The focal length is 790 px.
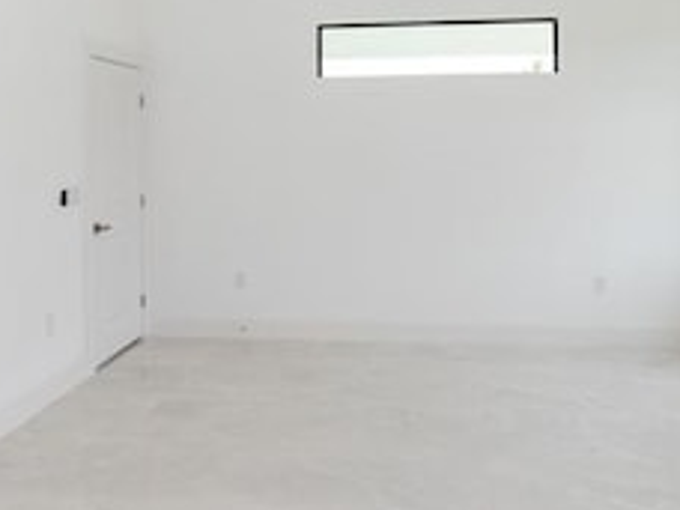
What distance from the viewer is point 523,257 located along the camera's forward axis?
5.29 metres

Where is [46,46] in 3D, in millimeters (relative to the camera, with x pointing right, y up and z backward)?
(-1531, 1105, -3995)

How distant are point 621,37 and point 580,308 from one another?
1813 mm

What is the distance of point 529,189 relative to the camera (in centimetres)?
522

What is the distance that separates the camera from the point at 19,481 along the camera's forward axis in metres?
3.33

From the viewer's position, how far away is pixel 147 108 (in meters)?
5.39

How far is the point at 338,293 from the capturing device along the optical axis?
549cm

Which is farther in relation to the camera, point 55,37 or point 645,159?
point 645,159

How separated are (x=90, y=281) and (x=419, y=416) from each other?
2.04m

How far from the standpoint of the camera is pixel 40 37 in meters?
3.93

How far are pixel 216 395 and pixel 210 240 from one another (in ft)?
4.75

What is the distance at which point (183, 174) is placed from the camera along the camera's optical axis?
216 inches

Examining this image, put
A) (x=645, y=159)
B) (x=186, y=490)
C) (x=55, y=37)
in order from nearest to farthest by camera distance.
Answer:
1. (x=186, y=490)
2. (x=55, y=37)
3. (x=645, y=159)

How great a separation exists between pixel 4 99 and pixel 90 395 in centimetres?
166

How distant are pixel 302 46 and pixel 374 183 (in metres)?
1.06

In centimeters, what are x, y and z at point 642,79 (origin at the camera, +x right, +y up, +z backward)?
(199, 117, -500)

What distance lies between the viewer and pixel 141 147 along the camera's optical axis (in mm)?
5370

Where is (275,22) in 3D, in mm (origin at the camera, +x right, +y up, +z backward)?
(-443, 1624, -5237)

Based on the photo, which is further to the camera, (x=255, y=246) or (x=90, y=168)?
(x=255, y=246)

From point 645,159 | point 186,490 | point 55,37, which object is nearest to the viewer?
point 186,490

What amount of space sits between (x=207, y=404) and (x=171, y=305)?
153 cm

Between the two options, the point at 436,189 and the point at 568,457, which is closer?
the point at 568,457

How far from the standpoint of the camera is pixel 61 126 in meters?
4.19
